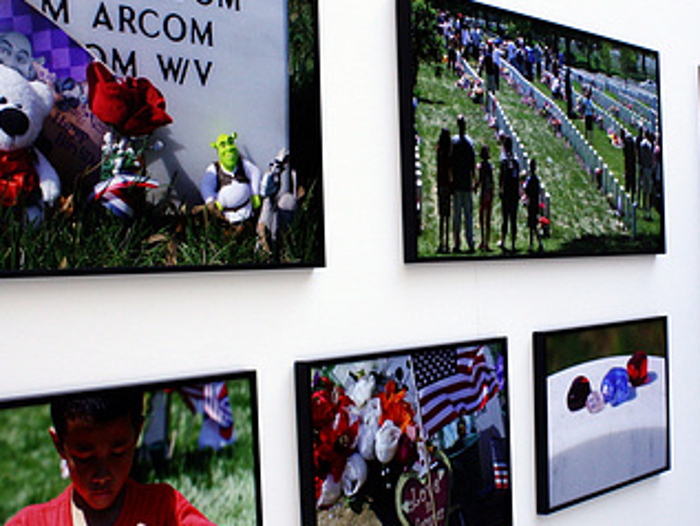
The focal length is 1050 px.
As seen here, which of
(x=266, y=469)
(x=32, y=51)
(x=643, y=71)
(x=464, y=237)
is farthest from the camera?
(x=643, y=71)

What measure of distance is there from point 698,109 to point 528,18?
1097mm

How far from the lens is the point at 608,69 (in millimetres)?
3030

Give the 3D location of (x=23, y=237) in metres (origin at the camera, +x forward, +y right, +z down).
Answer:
(1.69, -0.51, -0.04)

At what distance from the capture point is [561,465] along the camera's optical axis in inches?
109

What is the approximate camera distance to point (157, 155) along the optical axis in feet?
6.10

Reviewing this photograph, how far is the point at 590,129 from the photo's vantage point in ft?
9.62

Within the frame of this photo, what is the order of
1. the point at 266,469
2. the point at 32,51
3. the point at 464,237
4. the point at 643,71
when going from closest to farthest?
the point at 32,51 < the point at 266,469 < the point at 464,237 < the point at 643,71

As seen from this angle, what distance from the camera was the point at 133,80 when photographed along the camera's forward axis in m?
1.83

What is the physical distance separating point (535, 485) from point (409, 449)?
1.81 feet

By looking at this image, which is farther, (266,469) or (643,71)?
(643,71)

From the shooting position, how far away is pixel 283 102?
6.82 feet

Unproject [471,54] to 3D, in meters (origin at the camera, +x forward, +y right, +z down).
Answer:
(2.55, 0.30, -0.51)

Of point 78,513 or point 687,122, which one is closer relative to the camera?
point 78,513

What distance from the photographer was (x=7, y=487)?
1655 mm

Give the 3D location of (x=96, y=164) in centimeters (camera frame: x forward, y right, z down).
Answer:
(178, -42, -16)

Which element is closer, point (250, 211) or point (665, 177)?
point (250, 211)

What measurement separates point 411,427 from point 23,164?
1.06 metres

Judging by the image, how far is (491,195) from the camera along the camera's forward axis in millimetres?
2566

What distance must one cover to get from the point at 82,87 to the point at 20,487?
651 millimetres

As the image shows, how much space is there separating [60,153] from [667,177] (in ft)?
7.20

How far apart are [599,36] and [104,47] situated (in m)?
1.68

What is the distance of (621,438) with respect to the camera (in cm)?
301
